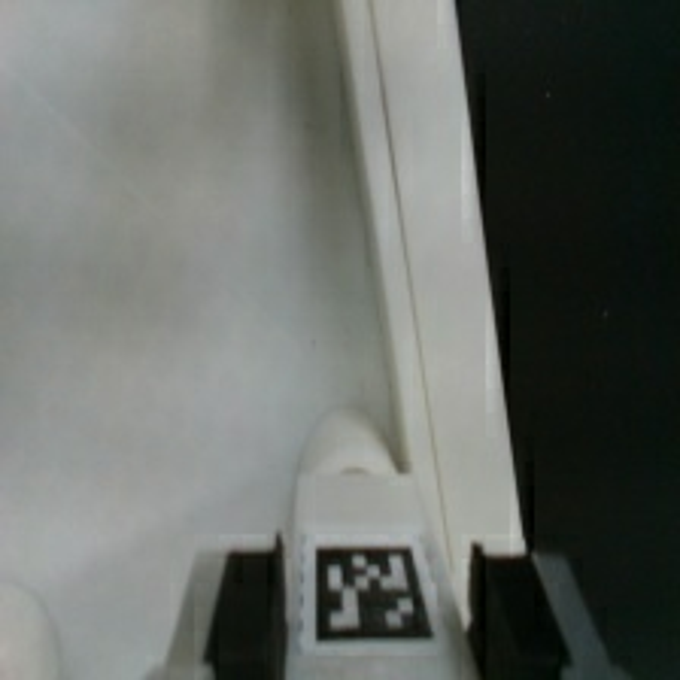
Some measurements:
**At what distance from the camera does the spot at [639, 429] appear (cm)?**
17.0 cm

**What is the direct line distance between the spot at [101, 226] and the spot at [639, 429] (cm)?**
18.5 cm

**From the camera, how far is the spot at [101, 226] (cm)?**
15.0 cm

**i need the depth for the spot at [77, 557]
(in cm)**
16.0 cm

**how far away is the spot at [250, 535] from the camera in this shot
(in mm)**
163 mm

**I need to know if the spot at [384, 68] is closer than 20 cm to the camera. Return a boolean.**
true

